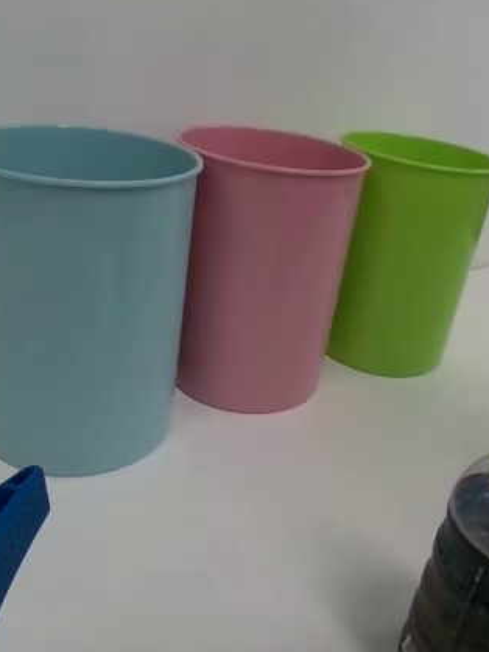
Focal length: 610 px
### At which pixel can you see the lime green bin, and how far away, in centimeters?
(410, 249), 55.7 cm

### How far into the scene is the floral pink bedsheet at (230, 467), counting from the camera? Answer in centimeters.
This image doesn't seem to have a floral pink bedsheet in it.

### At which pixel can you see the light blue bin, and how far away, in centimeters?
(66, 293), 37.4 cm

